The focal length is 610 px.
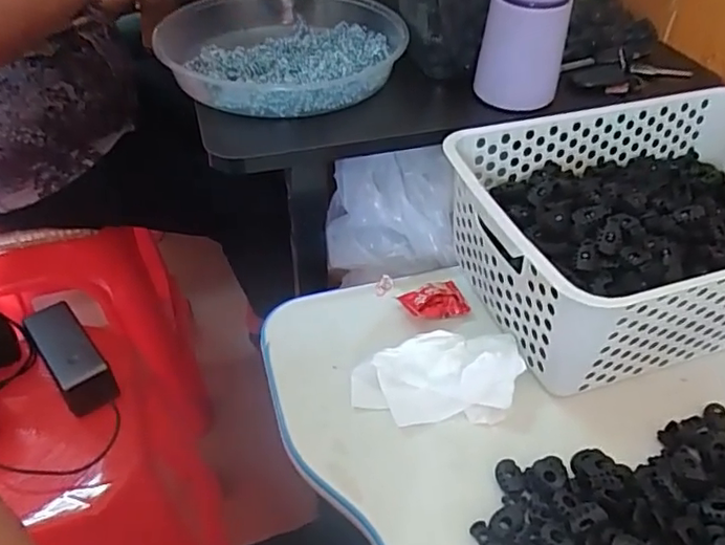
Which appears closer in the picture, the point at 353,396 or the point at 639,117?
the point at 353,396

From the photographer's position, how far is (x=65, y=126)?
78.8 cm

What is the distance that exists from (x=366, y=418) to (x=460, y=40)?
14.53 inches

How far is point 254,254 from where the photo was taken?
0.942m

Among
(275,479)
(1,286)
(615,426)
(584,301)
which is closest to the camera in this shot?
(584,301)

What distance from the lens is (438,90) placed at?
0.585 metres

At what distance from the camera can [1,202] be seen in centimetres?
80.2

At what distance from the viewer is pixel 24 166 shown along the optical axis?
78.0 cm

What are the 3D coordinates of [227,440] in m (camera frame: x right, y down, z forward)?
(-0.261, 0.325, 1.186)

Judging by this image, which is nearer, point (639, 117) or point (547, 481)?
point (547, 481)

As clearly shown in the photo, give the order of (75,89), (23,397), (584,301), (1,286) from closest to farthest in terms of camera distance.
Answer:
(584,301), (23,397), (75,89), (1,286)

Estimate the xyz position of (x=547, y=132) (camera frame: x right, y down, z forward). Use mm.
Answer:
(157, -119, 520)

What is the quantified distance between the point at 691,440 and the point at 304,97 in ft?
1.293

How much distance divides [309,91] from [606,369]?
324 mm

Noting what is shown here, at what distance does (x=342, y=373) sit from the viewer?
1.511 feet

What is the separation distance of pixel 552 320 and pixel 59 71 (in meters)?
0.703

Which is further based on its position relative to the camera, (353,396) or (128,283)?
(128,283)

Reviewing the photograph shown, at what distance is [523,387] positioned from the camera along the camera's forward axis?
0.437 m

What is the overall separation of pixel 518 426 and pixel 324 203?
0.320m

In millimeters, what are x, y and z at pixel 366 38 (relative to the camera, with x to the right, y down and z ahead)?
(4, -241, 630)

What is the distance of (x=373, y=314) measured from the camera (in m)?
0.508

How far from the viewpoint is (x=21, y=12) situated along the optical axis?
560 mm

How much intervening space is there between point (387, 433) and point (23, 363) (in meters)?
0.505
